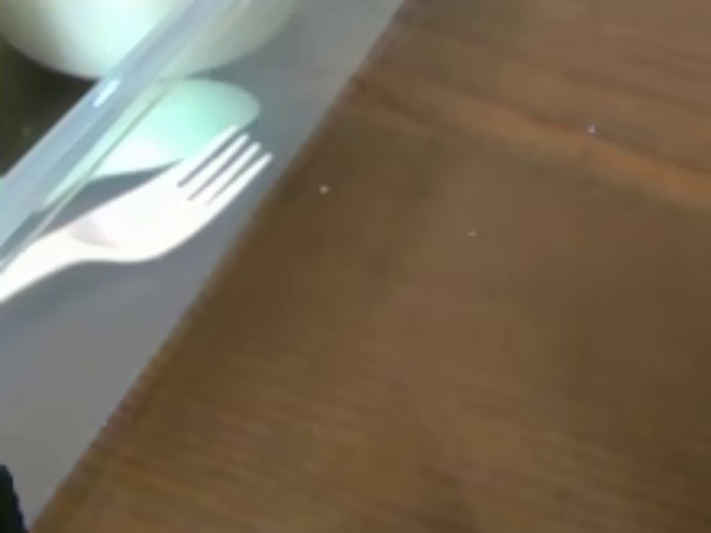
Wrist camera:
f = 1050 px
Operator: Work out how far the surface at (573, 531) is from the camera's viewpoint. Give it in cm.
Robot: around 24.3 centimeters
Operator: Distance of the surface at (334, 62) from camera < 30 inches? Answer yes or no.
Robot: yes
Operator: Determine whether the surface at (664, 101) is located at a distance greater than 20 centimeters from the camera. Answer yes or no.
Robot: yes
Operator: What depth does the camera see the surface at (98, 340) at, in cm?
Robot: around 23.6 centimeters
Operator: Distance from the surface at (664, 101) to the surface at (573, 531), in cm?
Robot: around 15.8 centimeters
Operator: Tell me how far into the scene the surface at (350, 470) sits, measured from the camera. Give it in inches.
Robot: around 10.0 inches
